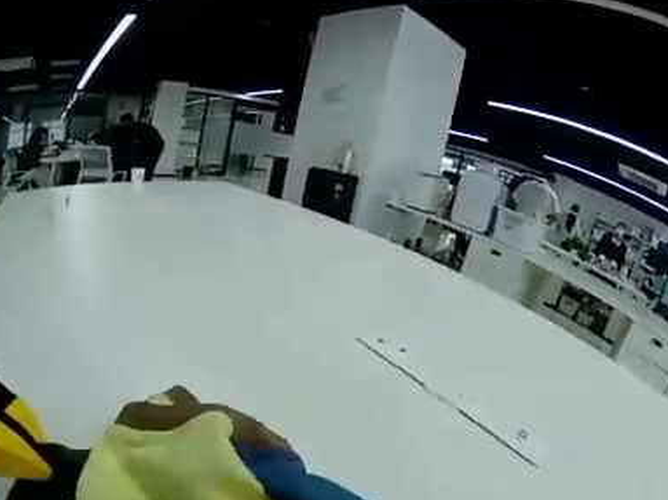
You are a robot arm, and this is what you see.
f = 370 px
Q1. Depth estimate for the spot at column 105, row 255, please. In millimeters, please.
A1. About 605 millimeters from the camera.

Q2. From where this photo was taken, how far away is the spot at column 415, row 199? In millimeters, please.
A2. Depth: 2702 millimeters.

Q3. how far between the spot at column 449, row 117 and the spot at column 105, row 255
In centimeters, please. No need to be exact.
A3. They're about 337 centimeters apart.

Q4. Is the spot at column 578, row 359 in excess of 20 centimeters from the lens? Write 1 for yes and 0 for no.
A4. 1

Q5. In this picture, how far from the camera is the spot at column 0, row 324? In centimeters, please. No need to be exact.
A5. It's 32 centimeters away.

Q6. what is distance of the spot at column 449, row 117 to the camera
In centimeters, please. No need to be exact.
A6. Roughly 330 centimeters from the viewpoint.

